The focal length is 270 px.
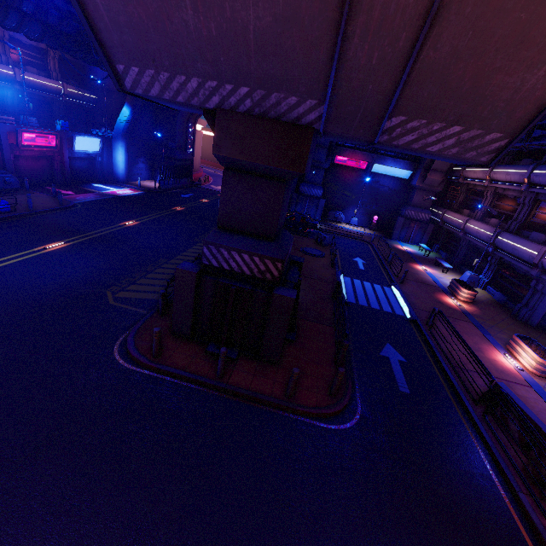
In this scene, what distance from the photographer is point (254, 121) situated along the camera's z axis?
7.36 m

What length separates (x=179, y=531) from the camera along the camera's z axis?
5.21 meters

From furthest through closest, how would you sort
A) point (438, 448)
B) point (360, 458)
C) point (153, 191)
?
point (153, 191) → point (438, 448) → point (360, 458)

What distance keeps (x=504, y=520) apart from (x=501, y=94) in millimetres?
9594

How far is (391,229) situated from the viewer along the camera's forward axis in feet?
112

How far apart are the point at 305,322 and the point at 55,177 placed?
2910 centimetres

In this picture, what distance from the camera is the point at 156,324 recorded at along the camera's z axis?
1024 centimetres

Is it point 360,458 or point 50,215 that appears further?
point 50,215

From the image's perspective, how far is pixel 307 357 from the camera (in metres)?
10.2

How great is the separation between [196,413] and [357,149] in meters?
34.5

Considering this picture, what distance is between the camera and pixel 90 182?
2980 centimetres

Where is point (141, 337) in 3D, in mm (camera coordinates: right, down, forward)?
(-4572, 2234, 9469)

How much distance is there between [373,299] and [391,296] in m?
1.74

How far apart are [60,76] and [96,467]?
1568 inches

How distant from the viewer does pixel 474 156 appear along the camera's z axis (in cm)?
672

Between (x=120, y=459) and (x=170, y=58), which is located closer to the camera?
(x=120, y=459)

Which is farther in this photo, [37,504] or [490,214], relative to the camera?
[490,214]

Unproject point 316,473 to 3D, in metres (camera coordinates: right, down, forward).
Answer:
(1.08, 4.90, 6.69)

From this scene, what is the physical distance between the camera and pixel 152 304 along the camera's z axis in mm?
11703

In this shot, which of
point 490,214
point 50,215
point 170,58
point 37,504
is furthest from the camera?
point 490,214

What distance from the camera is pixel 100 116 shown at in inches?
1369

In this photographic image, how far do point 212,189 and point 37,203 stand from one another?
23.6 m

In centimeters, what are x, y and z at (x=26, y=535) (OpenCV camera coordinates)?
(-431, 458, 477)
